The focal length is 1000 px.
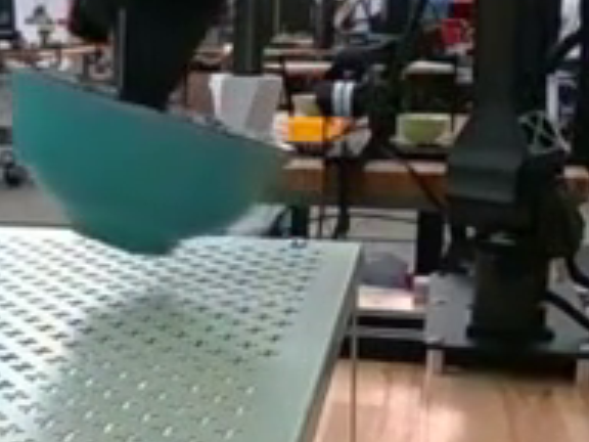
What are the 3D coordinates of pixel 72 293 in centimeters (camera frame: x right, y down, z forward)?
(-8.7, 2.8, 38.4)

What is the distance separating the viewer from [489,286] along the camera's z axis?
2.538 feet

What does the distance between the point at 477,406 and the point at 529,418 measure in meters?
0.037

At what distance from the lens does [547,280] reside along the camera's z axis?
2.561ft

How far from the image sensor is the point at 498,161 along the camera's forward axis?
28.08 inches

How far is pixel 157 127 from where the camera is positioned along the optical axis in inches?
13.94

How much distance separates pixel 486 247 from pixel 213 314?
441 mm

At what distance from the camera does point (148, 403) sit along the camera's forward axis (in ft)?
0.893

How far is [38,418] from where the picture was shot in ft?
0.856

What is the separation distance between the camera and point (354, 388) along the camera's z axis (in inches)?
26.69

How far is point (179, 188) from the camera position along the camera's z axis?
0.369 m

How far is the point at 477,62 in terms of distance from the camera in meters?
0.715

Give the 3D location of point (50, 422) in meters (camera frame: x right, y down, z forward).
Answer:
(-0.065, 0.054, 0.259)

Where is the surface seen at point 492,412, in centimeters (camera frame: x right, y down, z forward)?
(13.7, 13.4, 68.9)

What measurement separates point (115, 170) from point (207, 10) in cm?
11.6
